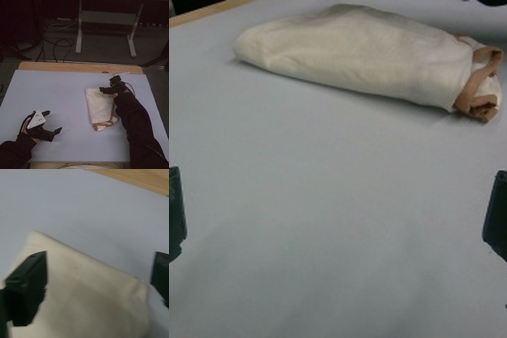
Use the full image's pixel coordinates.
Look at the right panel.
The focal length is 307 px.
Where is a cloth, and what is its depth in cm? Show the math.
Location: (366, 54)
Edges: (258, 25), (497, 81)
Apparent size = √((497 - 258)² + (81 - 25)²) = 245 px
Real size ≈ 21.5 cm
Distance = focal length · real size / apparent size = 307 · 21.5 / 245 = 26.9 cm
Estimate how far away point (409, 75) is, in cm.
22.7
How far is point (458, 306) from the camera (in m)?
0.129
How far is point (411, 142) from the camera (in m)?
0.208
